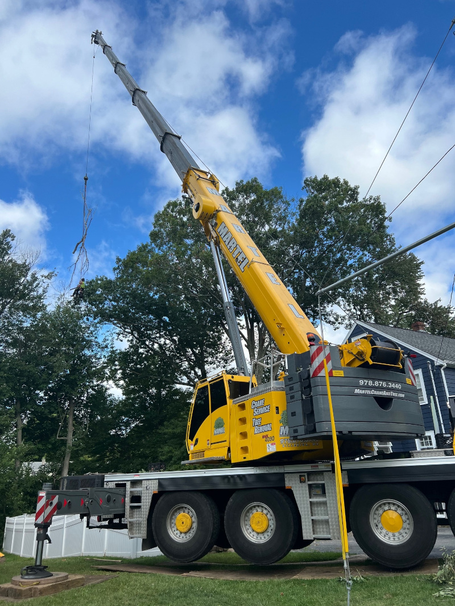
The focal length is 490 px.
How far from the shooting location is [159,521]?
9.91 meters

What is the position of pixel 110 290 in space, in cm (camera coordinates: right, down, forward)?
(-694, -74, 2934)

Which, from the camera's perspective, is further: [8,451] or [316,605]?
[8,451]

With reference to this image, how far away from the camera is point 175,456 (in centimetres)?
2670

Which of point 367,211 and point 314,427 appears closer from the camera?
point 314,427

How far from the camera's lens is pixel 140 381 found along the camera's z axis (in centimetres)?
3266

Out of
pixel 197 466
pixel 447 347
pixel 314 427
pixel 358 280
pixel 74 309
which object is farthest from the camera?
pixel 74 309

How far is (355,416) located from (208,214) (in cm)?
669

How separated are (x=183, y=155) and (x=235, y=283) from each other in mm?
12820

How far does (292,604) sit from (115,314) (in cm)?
2457

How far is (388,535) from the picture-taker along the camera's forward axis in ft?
26.3

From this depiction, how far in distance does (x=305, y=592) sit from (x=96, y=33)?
23197 millimetres

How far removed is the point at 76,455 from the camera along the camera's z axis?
103ft

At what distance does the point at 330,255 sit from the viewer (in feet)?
91.1

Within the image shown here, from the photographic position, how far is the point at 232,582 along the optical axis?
8102 mm

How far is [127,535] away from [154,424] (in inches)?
728

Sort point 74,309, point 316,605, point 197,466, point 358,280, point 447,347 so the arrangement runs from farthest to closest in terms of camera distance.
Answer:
point 74,309 → point 358,280 → point 447,347 → point 197,466 → point 316,605

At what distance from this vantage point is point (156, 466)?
12.1m

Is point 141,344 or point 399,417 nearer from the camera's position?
point 399,417

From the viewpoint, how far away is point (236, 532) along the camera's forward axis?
9.10 metres

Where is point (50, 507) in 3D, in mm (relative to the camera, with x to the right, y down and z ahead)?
(-3463, 4002, 9664)

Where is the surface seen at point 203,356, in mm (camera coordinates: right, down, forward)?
(-1499, 3430, 31391)

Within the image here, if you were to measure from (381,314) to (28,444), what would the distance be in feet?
69.3
